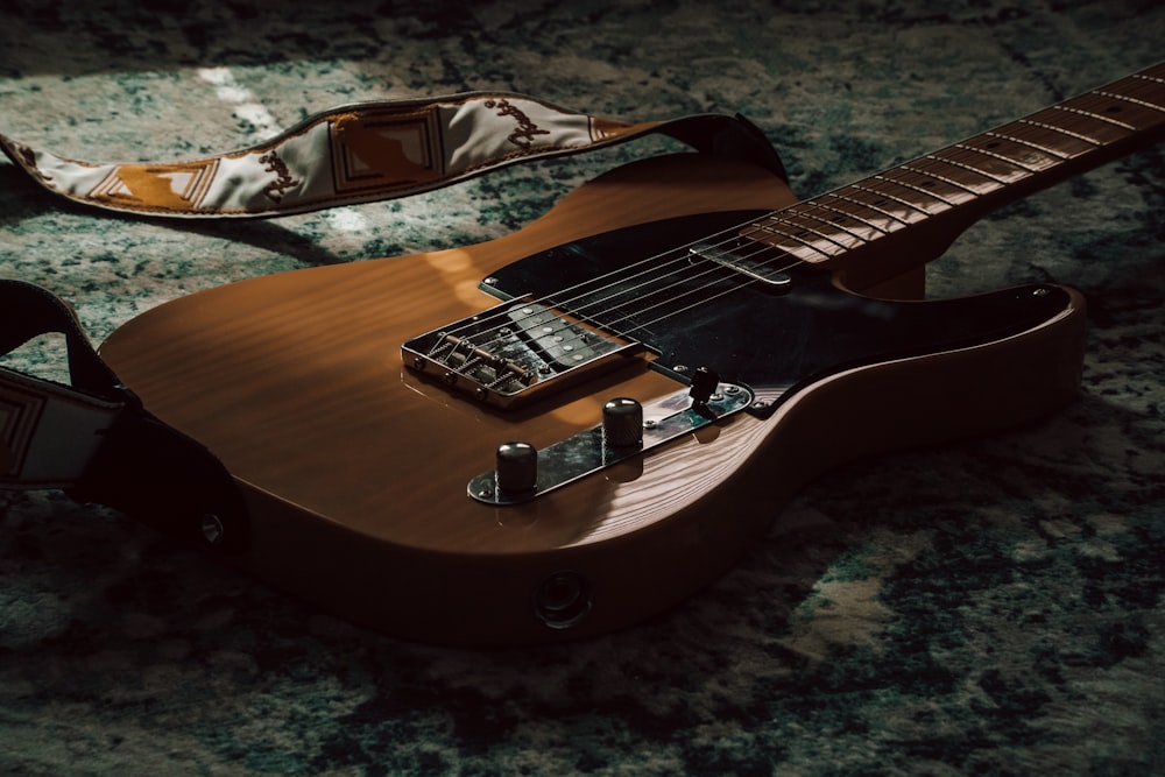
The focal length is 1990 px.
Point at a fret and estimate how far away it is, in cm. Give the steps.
Pixel: (1011, 152)
Endpoints: (958, 143), (1058, 163)
Span in the image = √((1058 - 958)² + (163 - 143)²) = 102 px
True span ≈ 4.9 cm
Distance = focal length · true span / span in the image = 1990 · 4.9 / 102 = 95.6 cm
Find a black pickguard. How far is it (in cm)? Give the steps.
Pixel: (768, 315)
Endpoints: (484, 287), (1061, 310)
Span in the image = √((1061 - 484)² + (310 - 287)²) = 577 px
True span ≈ 24.6 cm
Distance = focal length · true span / span in the image = 1990 · 24.6 / 577 = 84.8 cm
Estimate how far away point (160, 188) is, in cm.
108.4
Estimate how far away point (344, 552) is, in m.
0.728
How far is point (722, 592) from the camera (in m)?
0.773
